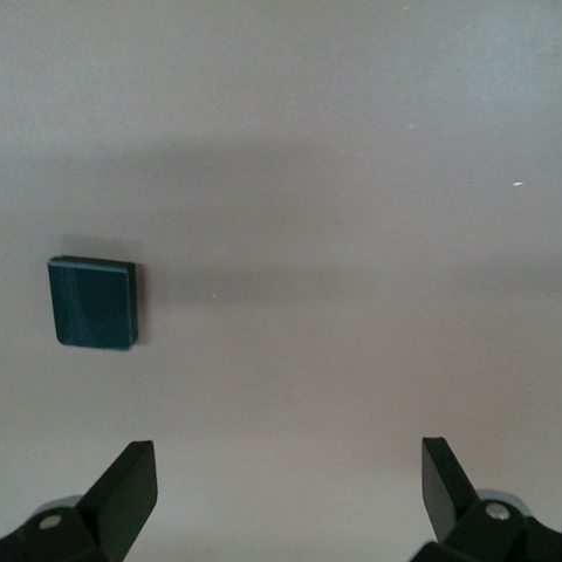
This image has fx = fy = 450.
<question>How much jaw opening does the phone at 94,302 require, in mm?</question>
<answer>74mm</answer>
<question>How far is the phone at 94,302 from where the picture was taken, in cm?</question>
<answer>40.1cm</answer>
